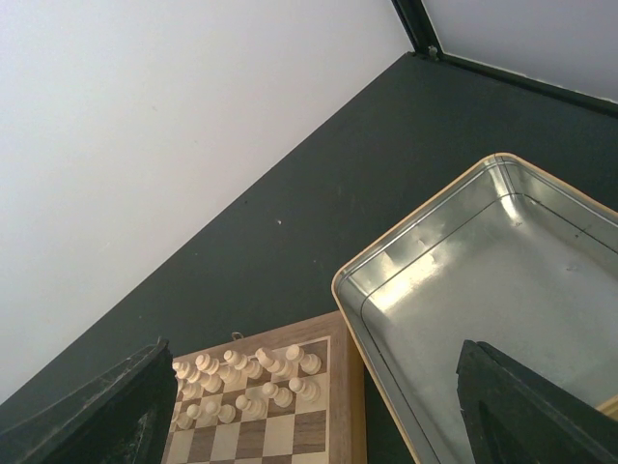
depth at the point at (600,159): 0.31 m
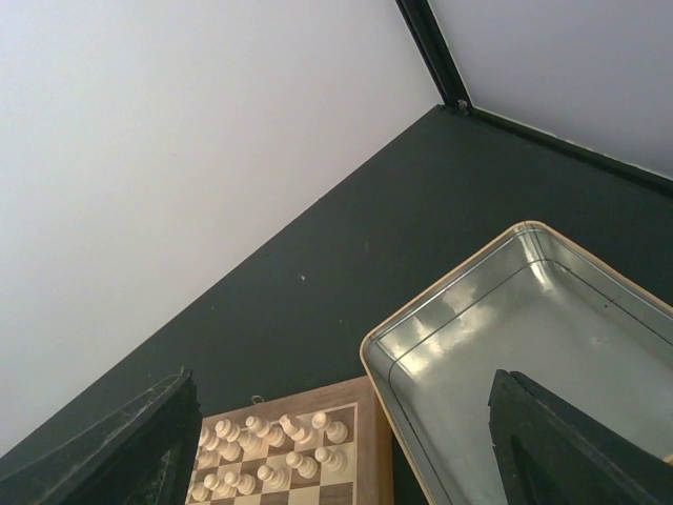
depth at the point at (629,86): 0.36 m
